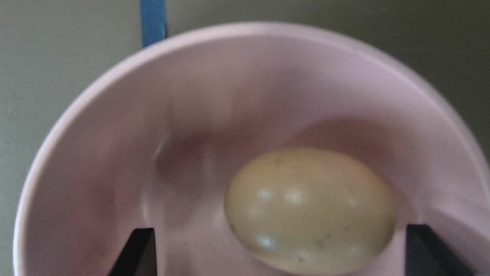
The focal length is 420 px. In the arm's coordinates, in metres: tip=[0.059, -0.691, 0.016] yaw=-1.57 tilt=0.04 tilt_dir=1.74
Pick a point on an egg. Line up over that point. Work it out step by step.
Egg: at (311, 211)
Spot straight below the gripper: (277, 236)
Offset right in the image ~ 0.010 m
Offset up in the image ~ 0.021 m
Image right, in the arm's axes = (cos(yaw), sin(yaw)) = (cos(-1.57), sin(-1.57)) = (0.001, -1.000)
Image up, in the arm's axes = (-sin(yaw), cos(yaw)) = (1.000, 0.001)
Move = offset right * image right + offset up * image up = 0.010 * (0.001, -1.000) + 0.021 * (1.000, 0.001) = (0.021, -0.010) m
Goal = tip + move = (0.059, -0.691) + (0.021, -0.010) = (0.080, -0.701) m
Length of the move = sqrt(0.021**2 + (-0.010)**2) = 0.023 m
Lined up before moving (within 0.02 m)? 0.023 >= 0.02, so no
